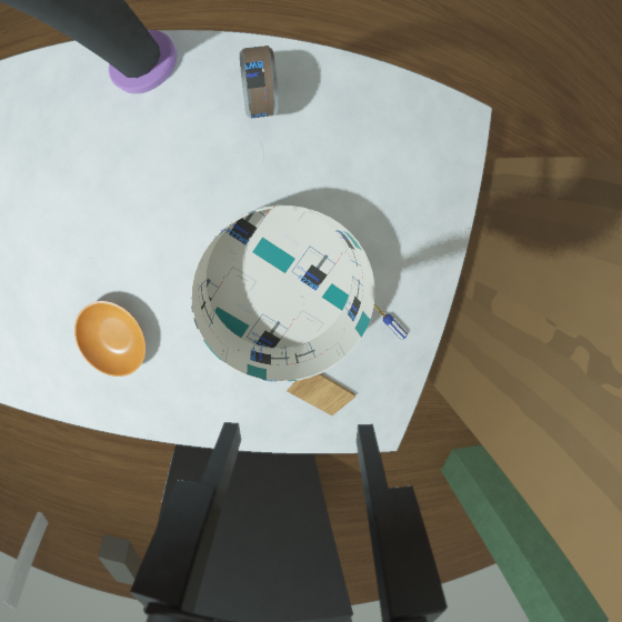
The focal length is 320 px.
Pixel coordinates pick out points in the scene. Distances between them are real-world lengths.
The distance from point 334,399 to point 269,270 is 23 centimetres.
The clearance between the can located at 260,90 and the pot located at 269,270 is 10 centimetres.
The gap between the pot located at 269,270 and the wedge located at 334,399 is 4 centimetres.
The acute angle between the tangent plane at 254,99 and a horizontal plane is 47°.
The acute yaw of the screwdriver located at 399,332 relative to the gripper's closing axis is 45°.
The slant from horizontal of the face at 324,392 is 10°.
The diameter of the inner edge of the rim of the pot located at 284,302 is 20 centimetres.
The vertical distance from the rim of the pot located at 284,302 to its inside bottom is 8 centimetres.
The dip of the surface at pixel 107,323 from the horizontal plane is 0°.
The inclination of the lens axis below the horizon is 67°.
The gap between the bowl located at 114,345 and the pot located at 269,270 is 10 centimetres.
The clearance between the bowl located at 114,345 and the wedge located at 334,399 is 22 centimetres.
